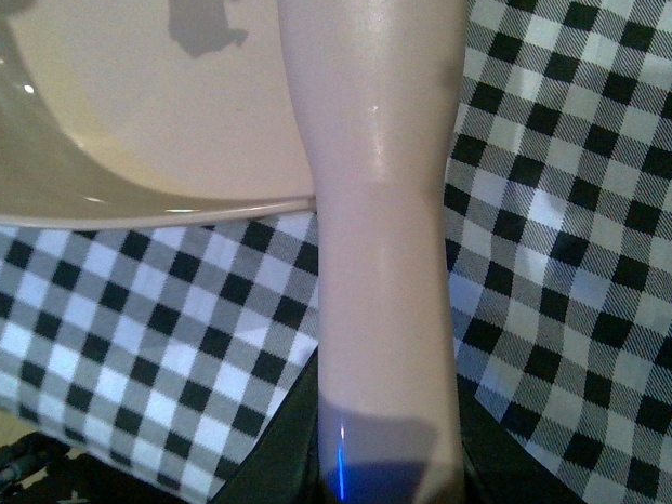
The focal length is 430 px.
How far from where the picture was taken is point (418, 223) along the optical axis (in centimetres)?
7.4

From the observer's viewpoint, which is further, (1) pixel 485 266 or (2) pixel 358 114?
(1) pixel 485 266

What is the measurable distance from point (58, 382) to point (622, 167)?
0.713 feet

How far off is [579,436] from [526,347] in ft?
0.109

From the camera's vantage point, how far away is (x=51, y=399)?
16.0cm

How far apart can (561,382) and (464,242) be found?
0.184 ft

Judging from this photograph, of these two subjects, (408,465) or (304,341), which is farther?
(304,341)

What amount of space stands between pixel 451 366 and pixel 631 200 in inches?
4.61

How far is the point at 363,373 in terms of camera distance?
68 millimetres

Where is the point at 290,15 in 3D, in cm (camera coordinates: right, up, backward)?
(-0.9, 4.7, -8.6)

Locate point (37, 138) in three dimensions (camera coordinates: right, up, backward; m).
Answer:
(-0.114, 0.043, -0.163)

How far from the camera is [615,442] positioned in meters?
0.139

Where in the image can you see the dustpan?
[140, 115]

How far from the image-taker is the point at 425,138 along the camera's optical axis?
7.7cm

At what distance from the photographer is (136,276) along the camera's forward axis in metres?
0.157

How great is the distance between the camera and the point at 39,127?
164mm

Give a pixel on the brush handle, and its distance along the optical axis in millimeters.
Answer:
(382,211), 73 millimeters

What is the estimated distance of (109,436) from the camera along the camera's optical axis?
15.8 cm
